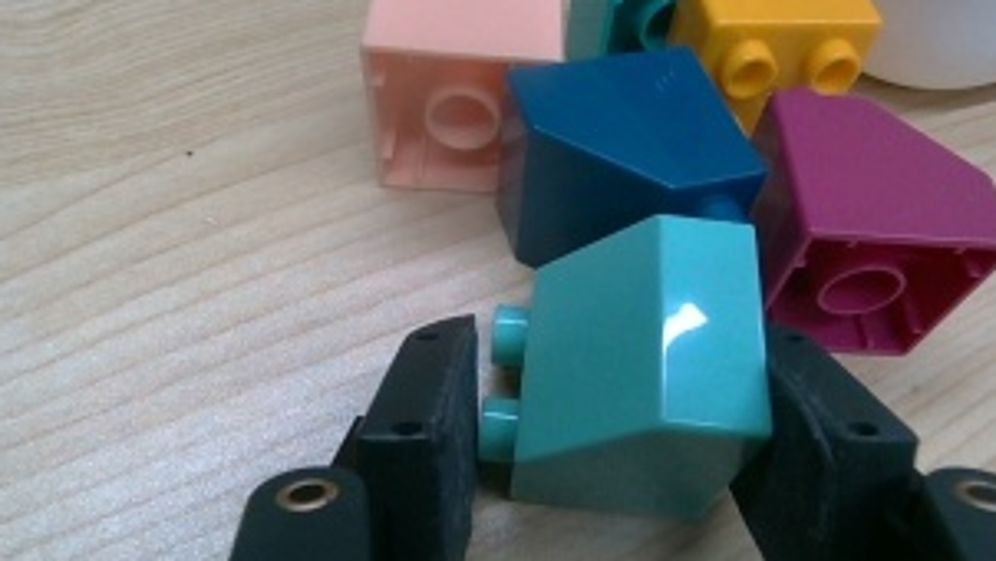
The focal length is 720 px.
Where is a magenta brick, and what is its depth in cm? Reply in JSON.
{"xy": [878, 216], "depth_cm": 10.0}
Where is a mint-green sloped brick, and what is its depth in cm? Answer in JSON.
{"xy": [648, 364], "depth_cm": 7.6}
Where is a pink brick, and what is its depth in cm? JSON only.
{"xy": [460, 80], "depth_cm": 11.4}
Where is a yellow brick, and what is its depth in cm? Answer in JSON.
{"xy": [773, 18], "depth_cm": 12.2}
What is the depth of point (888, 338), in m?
0.124
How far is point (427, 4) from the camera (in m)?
0.115
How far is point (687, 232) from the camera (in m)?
0.082
